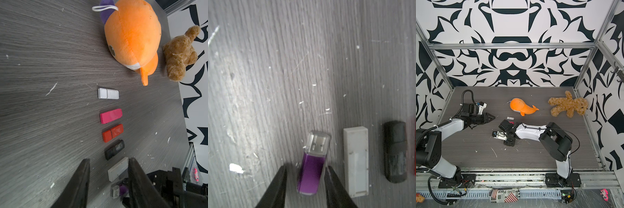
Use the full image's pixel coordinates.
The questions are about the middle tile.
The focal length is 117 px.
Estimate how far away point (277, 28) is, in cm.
8.1
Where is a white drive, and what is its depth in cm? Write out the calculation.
Location: (357, 162)
Edge pixels: (355, 126), (357, 197)
Size in the image = √((357 − 355)² + (197 − 126)²) = 71 px
True size ≈ 5.6 cm
Depth = focal length × true size / size in the image = 117 × 5.6 / 71 = 9.2 cm
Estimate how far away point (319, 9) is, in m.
0.08
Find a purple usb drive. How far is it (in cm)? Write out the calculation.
Location: (310, 172)
Edge pixels: (302, 161), (325, 165)
Size in the image = √((325 − 302)² + (165 − 161)²) = 23 px
True size ≈ 1.9 cm
Depth = focal length × true size / size in the image = 117 × 1.9 / 23 = 9.7 cm
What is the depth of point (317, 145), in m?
0.09
